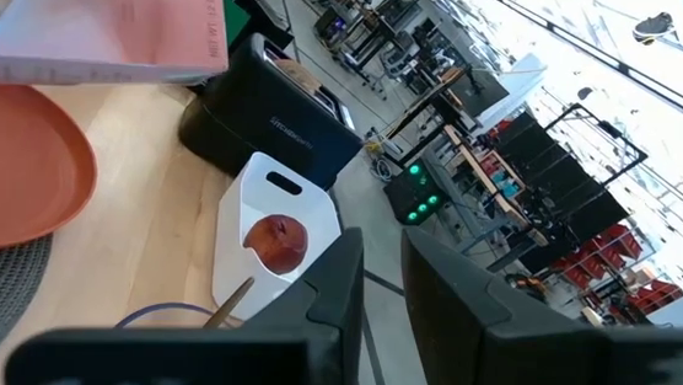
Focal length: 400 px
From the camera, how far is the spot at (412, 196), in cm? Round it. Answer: 331 cm.
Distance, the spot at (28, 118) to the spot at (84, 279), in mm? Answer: 162 mm.
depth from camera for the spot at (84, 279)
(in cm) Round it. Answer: 33 cm.
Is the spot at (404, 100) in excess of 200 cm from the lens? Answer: Yes.
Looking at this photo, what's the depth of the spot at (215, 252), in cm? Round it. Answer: 45 cm.
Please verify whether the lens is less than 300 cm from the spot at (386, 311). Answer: Yes.
